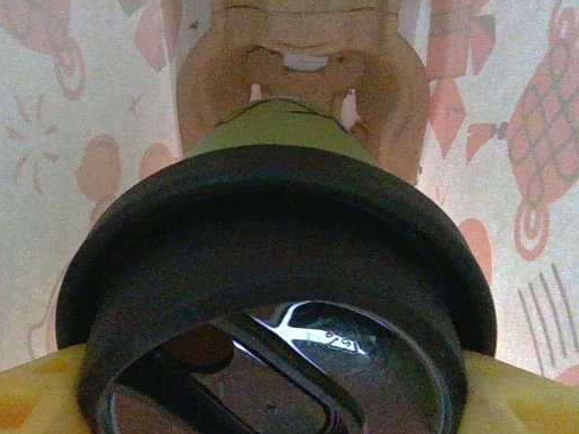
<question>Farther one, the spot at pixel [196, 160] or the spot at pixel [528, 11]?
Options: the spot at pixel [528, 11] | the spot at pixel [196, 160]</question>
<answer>the spot at pixel [528, 11]</answer>
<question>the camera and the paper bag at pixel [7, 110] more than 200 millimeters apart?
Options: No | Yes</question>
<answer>No</answer>
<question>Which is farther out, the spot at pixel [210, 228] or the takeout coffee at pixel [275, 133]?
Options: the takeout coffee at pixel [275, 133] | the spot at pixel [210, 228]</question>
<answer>the takeout coffee at pixel [275, 133]</answer>
